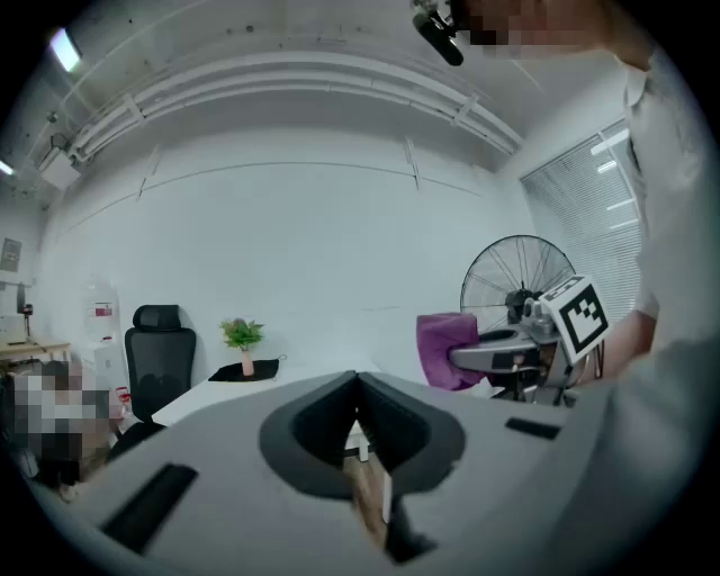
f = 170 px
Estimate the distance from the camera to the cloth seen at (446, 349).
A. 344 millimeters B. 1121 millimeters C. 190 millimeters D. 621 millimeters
C
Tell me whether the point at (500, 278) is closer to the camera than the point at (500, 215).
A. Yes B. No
A
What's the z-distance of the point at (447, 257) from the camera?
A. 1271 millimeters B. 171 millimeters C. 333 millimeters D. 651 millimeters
A
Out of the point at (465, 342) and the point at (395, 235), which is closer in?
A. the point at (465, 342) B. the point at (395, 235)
A
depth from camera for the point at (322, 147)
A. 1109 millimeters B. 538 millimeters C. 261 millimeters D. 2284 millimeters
A
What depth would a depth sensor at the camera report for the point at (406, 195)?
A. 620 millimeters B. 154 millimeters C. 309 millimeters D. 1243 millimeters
D
